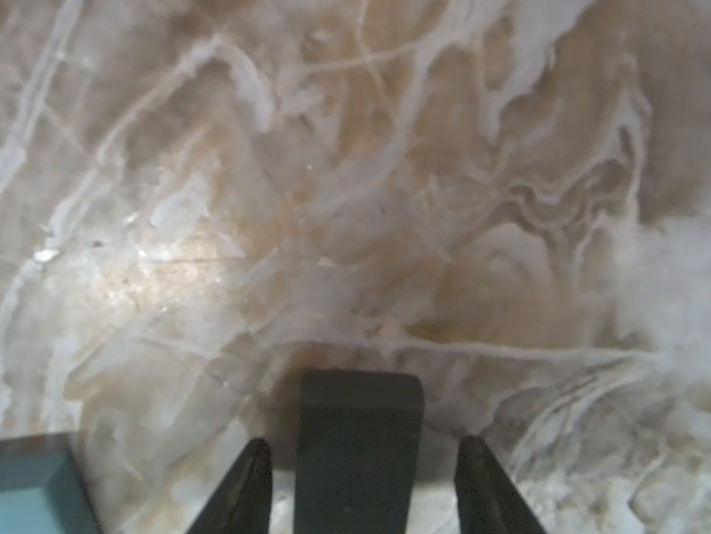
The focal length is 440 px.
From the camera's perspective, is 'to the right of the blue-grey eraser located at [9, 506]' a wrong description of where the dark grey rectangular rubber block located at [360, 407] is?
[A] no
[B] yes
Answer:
[A]
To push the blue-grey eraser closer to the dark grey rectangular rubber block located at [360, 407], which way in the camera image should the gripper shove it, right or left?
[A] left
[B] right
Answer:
[B]
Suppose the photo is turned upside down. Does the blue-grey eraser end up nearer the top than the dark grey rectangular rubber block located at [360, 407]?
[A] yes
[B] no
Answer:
[A]
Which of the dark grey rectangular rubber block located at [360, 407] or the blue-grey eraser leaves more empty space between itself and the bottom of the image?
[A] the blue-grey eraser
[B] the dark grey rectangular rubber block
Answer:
[B]
